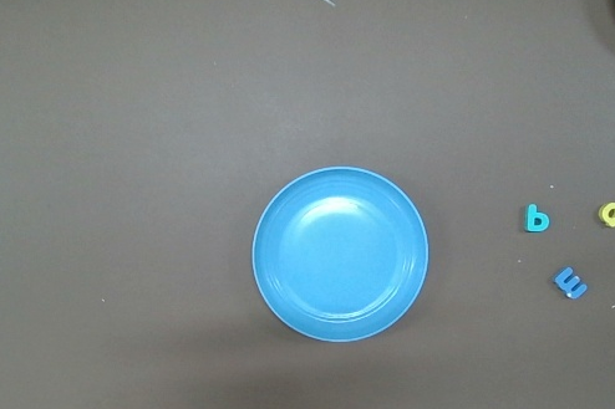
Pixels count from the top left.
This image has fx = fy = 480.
<question>300 millimeters wide hole, the blue plate @ <340, 243> pass or not
(yes/no)</question>
<answer>Yes</answer>
